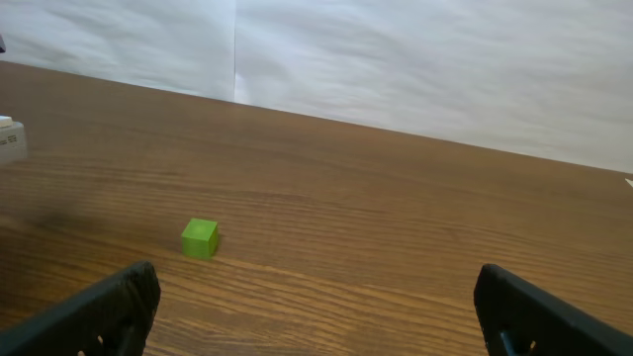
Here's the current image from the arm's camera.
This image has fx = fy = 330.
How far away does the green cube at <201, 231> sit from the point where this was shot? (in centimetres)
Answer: Approximately 31.1 cm.
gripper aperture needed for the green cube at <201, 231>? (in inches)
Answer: 1.2 in, roughly.
